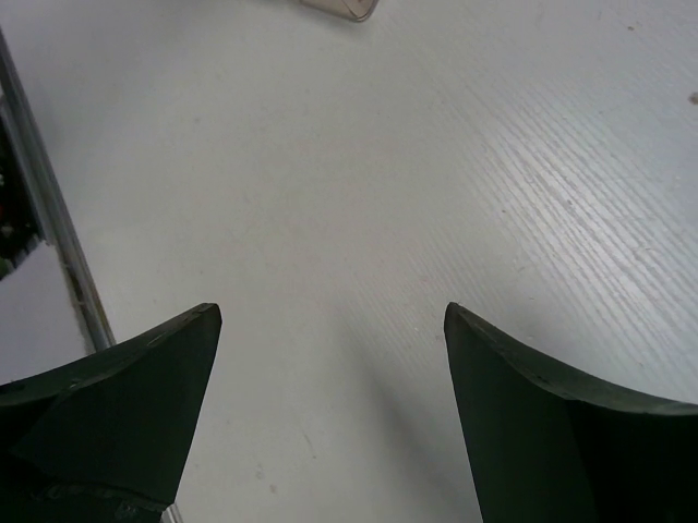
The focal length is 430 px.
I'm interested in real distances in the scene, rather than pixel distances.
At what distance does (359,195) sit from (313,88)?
3.97 inches

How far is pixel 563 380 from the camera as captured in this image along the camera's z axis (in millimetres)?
82

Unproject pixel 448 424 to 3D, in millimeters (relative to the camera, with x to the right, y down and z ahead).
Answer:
(64, 101, 275)

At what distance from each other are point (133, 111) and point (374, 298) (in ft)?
1.10

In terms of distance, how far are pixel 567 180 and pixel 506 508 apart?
21.5 centimetres

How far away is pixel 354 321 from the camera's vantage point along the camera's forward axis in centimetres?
31.1

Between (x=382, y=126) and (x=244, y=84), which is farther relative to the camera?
(x=244, y=84)

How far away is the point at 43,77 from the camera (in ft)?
1.73

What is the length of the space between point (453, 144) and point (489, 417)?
22.2 centimetres

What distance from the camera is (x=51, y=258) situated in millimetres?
482

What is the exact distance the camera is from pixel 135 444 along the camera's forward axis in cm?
9.2

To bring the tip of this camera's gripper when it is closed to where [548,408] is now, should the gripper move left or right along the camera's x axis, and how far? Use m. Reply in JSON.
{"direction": "right", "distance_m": 0.041}

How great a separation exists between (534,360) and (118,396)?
0.290 feet

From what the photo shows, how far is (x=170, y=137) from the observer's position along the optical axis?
41.4 centimetres

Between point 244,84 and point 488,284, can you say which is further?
point 244,84

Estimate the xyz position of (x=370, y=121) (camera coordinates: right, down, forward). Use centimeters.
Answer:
(1.6, -10.9, 31.7)

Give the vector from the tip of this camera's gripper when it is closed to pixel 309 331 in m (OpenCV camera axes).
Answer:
(-0.024, 0.032, 0.178)

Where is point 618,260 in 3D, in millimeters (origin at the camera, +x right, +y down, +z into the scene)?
(153, -4, 240)

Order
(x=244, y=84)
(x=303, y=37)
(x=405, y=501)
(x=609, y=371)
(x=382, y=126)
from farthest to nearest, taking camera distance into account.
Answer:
(x=244, y=84) → (x=303, y=37) → (x=382, y=126) → (x=405, y=501) → (x=609, y=371)

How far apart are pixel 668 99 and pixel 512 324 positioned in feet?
0.50

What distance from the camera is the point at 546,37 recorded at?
0.871 feet

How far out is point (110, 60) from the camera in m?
0.47

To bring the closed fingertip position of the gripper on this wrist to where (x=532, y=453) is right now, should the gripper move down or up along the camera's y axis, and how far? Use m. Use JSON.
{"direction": "down", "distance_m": 0.019}

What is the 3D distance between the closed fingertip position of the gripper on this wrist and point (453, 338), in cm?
4.2

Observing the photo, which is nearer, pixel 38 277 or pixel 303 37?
pixel 303 37

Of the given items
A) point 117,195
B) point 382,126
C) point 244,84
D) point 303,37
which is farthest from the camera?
point 117,195

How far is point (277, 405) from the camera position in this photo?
1.101 feet
